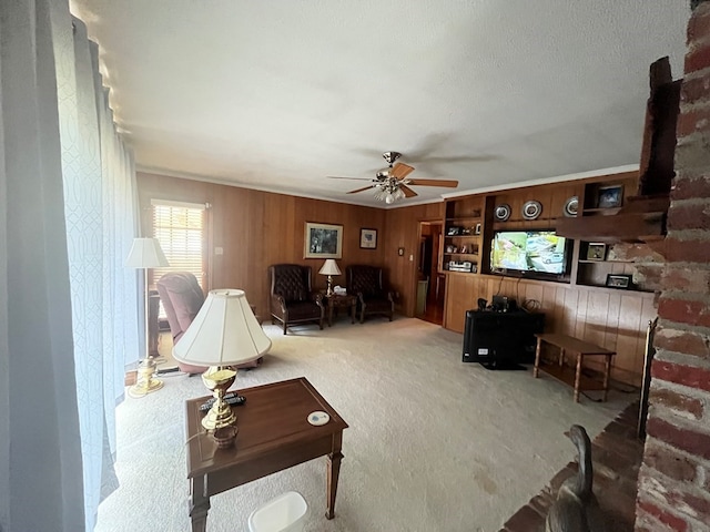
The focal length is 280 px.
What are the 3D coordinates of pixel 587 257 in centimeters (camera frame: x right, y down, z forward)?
(289, -10, 355)

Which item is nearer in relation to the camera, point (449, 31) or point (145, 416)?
point (449, 31)

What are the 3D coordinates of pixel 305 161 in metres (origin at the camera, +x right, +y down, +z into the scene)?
(-0.60, -1.27, 3.46)

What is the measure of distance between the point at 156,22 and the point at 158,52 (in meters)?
0.27

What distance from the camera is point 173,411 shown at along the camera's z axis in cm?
243

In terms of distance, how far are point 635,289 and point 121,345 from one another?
16.7ft

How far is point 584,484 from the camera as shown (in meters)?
0.90

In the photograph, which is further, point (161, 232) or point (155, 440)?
point (161, 232)

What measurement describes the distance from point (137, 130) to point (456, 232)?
4.60 meters

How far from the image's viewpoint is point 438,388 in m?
3.03

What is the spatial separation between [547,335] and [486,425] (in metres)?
1.60

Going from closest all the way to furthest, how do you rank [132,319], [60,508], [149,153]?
[60,508] → [132,319] → [149,153]

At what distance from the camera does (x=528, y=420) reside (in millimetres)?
2510

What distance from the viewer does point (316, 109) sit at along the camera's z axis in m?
2.13

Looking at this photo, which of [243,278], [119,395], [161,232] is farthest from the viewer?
[243,278]

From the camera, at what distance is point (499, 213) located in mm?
4555

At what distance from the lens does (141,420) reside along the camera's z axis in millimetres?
2295

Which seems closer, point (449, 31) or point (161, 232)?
point (449, 31)

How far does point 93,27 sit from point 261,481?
265cm

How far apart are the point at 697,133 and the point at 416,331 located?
4630 millimetres

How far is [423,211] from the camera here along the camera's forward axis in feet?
19.2

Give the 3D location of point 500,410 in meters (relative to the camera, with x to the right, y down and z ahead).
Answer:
(1.36, 1.35, 2.65)

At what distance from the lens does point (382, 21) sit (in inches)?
50.8
